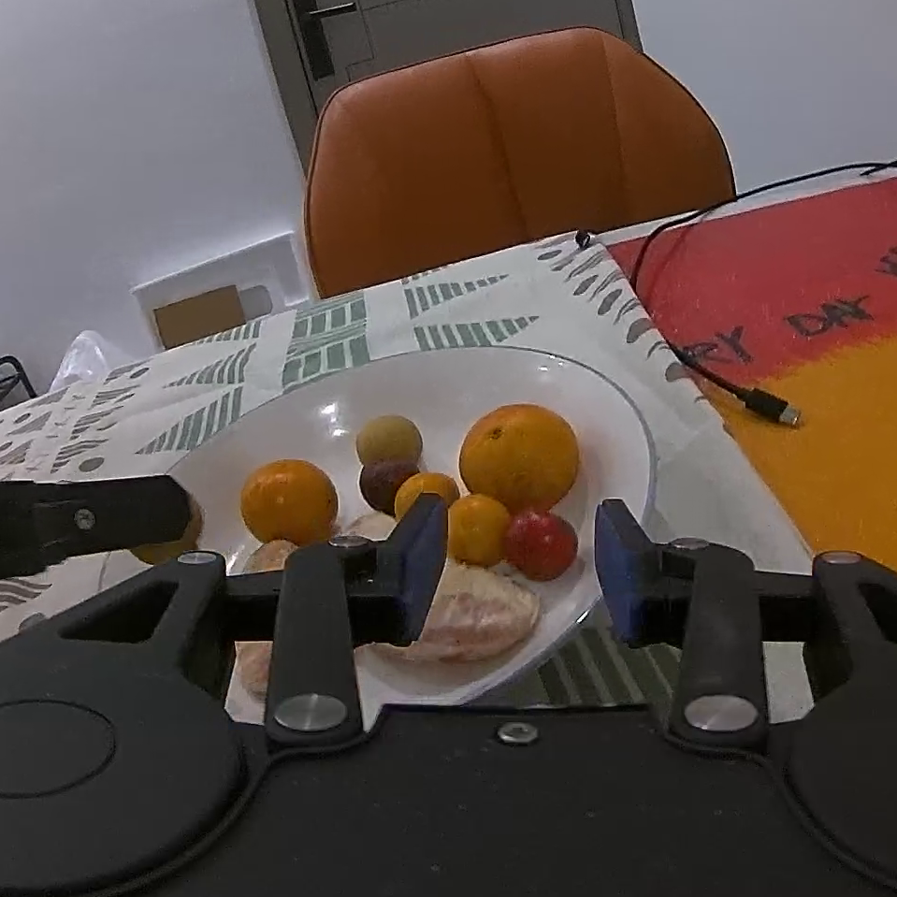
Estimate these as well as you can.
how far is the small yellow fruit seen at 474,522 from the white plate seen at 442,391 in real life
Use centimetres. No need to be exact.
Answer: roughly 9cm
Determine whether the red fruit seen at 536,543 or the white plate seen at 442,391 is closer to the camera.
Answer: the red fruit
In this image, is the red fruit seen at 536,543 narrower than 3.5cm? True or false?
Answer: true
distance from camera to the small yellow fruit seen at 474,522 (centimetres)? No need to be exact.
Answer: roughly 23cm
